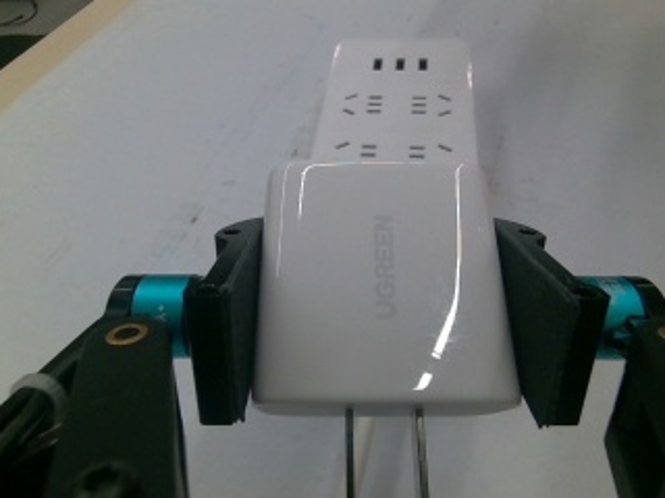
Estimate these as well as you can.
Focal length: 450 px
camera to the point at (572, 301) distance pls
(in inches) 2.8
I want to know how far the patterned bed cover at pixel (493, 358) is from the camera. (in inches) patterned bed cover not found
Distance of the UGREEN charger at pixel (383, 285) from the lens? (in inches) 3.6
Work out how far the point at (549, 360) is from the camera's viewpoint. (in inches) 3.0
